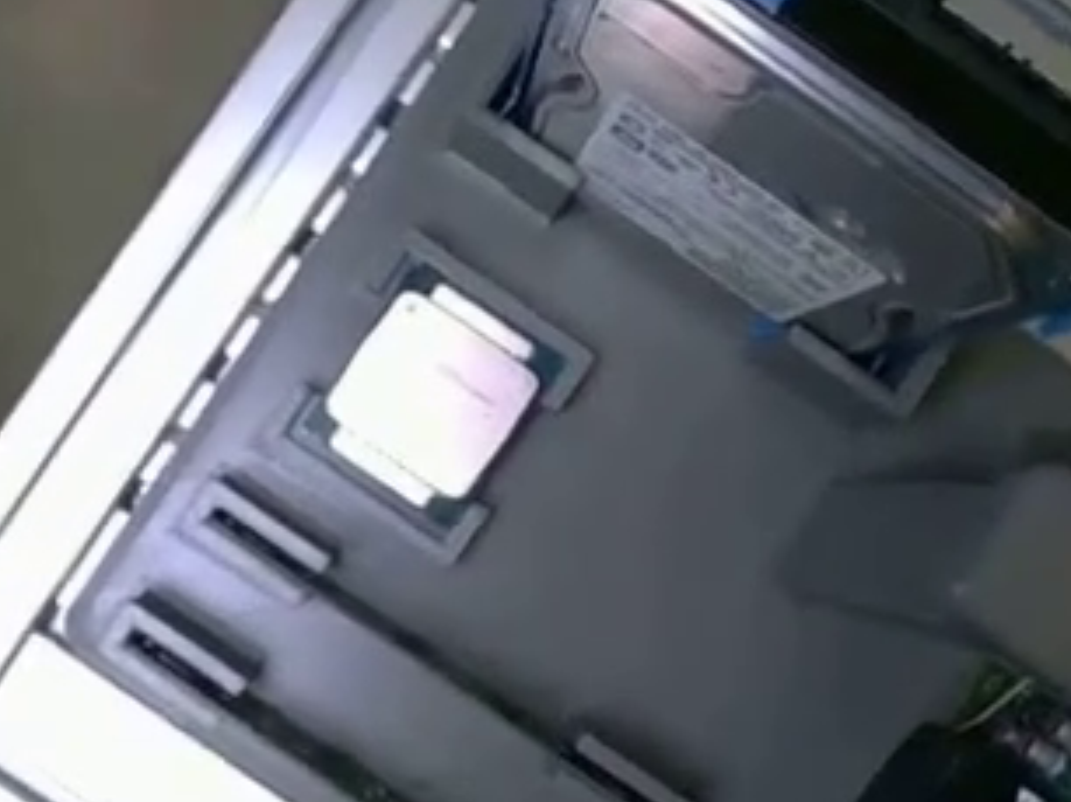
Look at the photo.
<question>What's the minimum gripper opening that fits around the small square silver processor chip? Give it in inches.</question>
<answer>1.7 inches.</answer>
